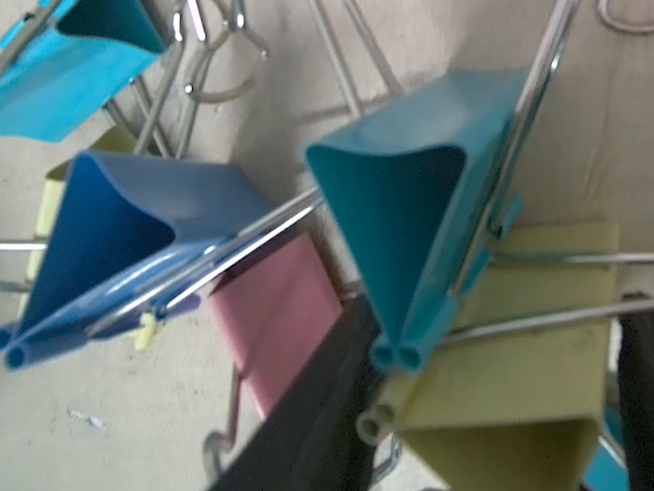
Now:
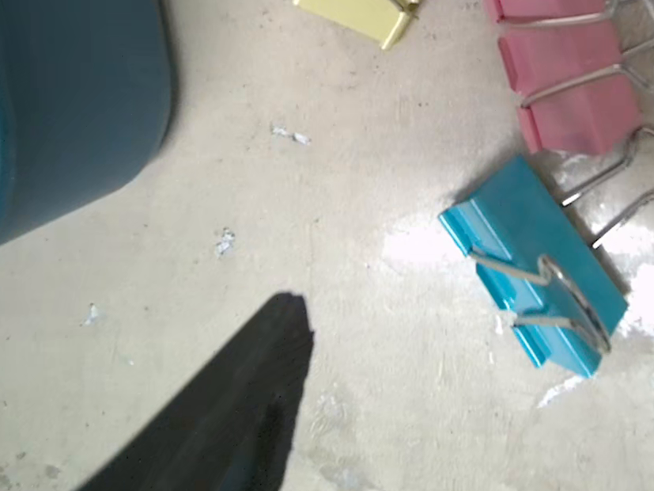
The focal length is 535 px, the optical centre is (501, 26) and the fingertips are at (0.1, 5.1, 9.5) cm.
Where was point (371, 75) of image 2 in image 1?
[146, 360]
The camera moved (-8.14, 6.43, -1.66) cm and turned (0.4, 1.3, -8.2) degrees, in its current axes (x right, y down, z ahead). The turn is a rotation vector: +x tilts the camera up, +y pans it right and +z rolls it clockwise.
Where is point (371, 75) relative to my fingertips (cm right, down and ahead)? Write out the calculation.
In image 1: (146, 360)
Lens distortion: small
Corrected for the turn = (146, 360) rotated by (-0.4, -1.3, 8.2) degrees = (81, 315)
Shift in x = 81 - 371 = -290 px
Pixels from centre = 81 - 501 = -420 px
Depth = (focal length · move right - pixels from centre · move ahead) / shift = (535 · (-8.14) - (-420) · (-1.66)) / (-290) = (-4354.9 - 697.2) / (-290) = -5052.1 / (-290) = 17.4 cm
Right of the camera = (x - centre x) · depth / focal length = (371 - 501) · 17.4 / 535 = -4.2 cm
Down from the camera = (y - centre y) · depth / focal length = (75 - 26) · 17.4 / 535 = 1.6 cm
From the fingertips = (right, down, depth) - fingertips = (-4.2, 1.6, 17.4) - (0.1, 5.1, 9.5) = (-4.3, -3.5, 7.9) cm
Is that point where the fingertips would close? no
